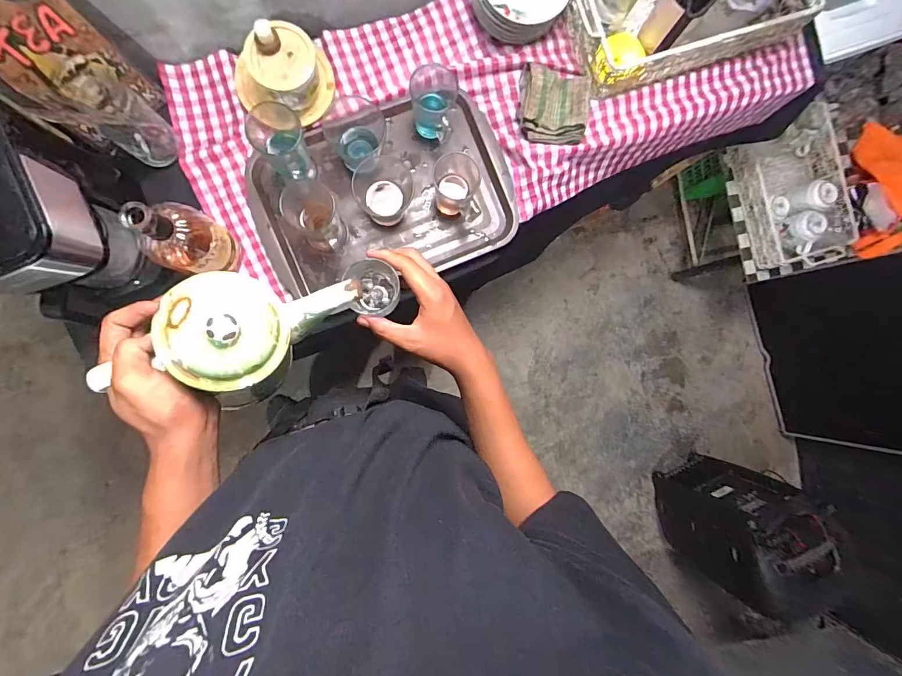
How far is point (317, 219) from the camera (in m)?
0.62
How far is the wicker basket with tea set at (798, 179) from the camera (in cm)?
108.0
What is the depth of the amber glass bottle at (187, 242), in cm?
58.6
